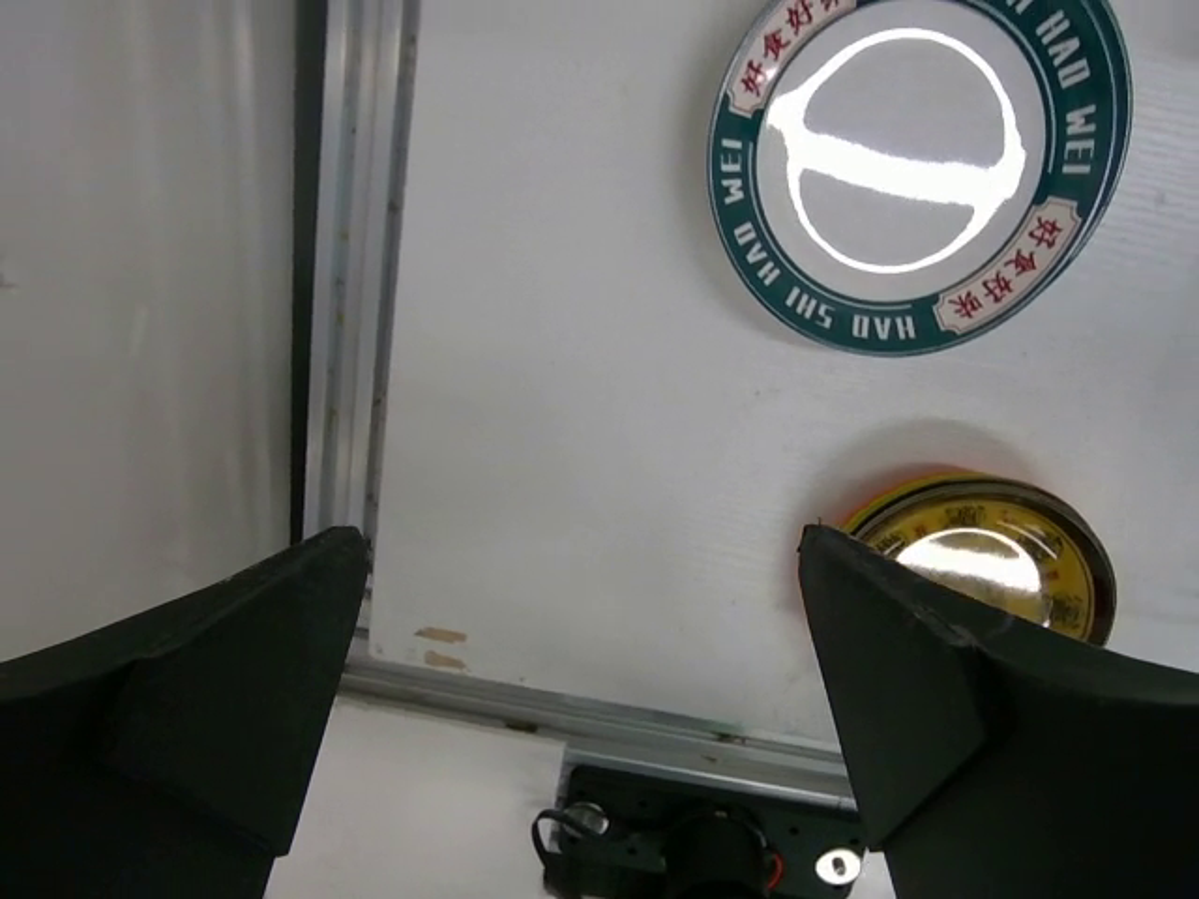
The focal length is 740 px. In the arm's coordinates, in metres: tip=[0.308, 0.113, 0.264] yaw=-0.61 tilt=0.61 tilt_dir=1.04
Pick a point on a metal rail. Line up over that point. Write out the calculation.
Metal rail: at (356, 283)
Where the gripper would land: (623, 361)
Gap right in the image: about -0.143 m
Gap up in the image: about 0.041 m
Image right, in the arm's axes = (cos(yaw), sin(yaw)) = (cos(-0.61), sin(-0.61)) = (0.820, -0.573)
Image up, in the arm's axes = (-sin(yaw), cos(yaw)) = (0.573, 0.820)
Move = gap right * image right + gap up * image up = -0.143 * (0.820, -0.573) + 0.041 * (0.573, 0.820) = (-0.094, 0.116) m
Goal = tip + move = (0.308, 0.113) + (-0.094, 0.116) = (0.214, 0.229) m
Distance to move = sqrt((-0.094)^2 + 0.116^2) = 0.149 m
Lined up before moving (within 0.02 m)? 0.149 >= 0.02, so no
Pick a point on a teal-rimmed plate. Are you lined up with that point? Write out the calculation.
Teal-rimmed plate: at (918, 171)
Where the gripper would land: (623, 361)
Gap right in the image: about 0.140 m
Gap up in the image: about 0.092 m
Image right, in the arm's axes = (cos(yaw), sin(yaw)) = (cos(-0.61), sin(-0.61)) = (0.820, -0.573)
Image up, in the arm's axes = (-sin(yaw), cos(yaw)) = (0.573, 0.820)
Move = gap right * image right + gap up * image up = 0.140 * (0.820, -0.573) + 0.092 * (0.573, 0.820) = (0.168, -0.005) m
Goal = tip + move = (0.308, 0.113) + (0.168, -0.005) = (0.476, 0.108) m
Distance to move = sqrt(0.168^2 + (-0.005)^2) = 0.168 m
Lined up (within 0.02 m)? 0.168 >= 0.02, so no
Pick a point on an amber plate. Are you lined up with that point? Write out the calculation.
Amber plate: at (976, 560)
Where the gripper would land: (623, 361)
Gap right in the image: about 0.191 m
Gap up in the image: about -0.106 m
Image right, in the arm's axes = (cos(yaw), sin(yaw)) = (cos(-0.61), sin(-0.61)) = (0.820, -0.573)
Image up, in the arm's axes = (-sin(yaw), cos(yaw)) = (0.573, 0.820)
Move = gap right * image right + gap up * image up = 0.191 * (0.820, -0.573) + (-0.106) * (0.573, 0.820) = (0.096, -0.196) m
Goal = tip + move = (0.308, 0.113) + (0.096, -0.196) = (0.404, -0.083) m
Distance to move = sqrt(0.096^2 + (-0.196)^2) = 0.218 m
Lined up (within 0.02 m)? 0.218 >= 0.02, so no
